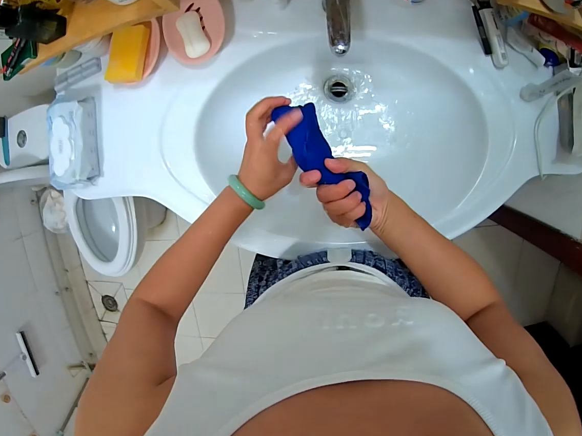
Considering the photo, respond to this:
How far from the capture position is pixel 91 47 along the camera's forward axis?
1.424ft

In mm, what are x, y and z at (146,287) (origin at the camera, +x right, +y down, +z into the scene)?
(-185, 91, 371)

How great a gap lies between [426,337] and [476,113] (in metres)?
0.481

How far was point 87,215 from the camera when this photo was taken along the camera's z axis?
1.193 metres

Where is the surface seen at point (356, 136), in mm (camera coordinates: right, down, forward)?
(139, -169, 639)

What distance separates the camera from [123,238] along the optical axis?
3.694 feet

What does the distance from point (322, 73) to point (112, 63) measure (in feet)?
1.386

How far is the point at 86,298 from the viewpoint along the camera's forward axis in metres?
1.646

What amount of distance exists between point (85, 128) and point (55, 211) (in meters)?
1.151

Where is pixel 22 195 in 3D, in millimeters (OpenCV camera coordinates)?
(-1417, -124, 1228)

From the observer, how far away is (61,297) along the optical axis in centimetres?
143.9

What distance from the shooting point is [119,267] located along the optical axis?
117.3cm

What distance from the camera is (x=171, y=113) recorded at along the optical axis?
521mm

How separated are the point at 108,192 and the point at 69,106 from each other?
0.204 metres

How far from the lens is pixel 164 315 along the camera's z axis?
375mm

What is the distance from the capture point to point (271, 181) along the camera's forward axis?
42.2 centimetres

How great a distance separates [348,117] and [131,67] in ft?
1.444

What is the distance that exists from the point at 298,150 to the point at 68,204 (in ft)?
4.129
